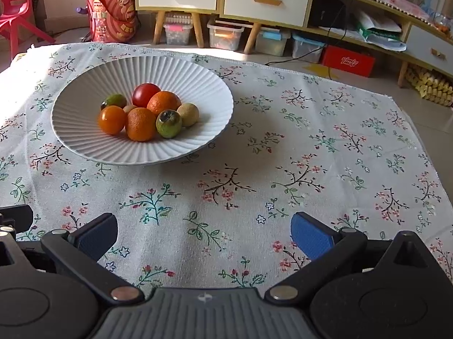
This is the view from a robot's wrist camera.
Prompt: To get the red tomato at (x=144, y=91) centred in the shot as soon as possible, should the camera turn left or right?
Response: left

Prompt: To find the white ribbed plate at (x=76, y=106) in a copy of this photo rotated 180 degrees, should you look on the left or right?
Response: right

